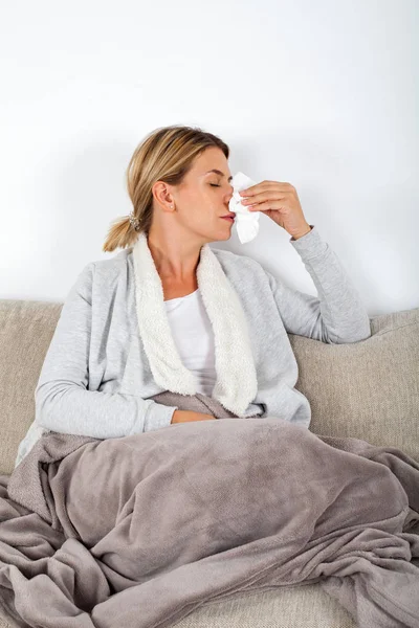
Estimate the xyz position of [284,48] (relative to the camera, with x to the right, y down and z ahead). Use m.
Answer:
(0.21, -0.75, 2.14)

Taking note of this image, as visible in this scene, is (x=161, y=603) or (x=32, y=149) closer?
(x=161, y=603)

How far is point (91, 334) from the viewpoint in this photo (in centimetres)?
189

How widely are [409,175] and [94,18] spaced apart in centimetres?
103

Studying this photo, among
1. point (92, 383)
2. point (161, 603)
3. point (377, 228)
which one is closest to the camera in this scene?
point (161, 603)

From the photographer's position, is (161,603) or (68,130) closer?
(161,603)

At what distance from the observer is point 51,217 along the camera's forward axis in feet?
7.64

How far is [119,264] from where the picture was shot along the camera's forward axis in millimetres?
2025

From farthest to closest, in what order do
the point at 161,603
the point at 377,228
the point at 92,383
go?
1. the point at 377,228
2. the point at 92,383
3. the point at 161,603

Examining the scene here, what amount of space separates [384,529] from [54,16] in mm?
1716

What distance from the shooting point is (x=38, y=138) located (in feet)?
7.52

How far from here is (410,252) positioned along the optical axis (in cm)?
221

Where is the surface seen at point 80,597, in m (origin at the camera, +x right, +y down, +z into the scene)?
(-0.25, 0.54, 1.43)

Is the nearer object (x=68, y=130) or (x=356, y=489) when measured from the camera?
(x=356, y=489)

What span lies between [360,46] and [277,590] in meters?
1.47

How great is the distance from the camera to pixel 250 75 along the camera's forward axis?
7.13 ft

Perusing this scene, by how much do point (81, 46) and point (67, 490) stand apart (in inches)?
52.0

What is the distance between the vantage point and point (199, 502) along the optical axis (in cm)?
143

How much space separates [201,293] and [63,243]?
0.57m

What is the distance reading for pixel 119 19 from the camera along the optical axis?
2209 millimetres

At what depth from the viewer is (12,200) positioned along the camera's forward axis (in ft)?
7.64

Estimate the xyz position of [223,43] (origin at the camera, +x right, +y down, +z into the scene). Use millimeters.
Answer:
(41, -780, 2168)

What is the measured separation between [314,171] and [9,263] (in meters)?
0.99
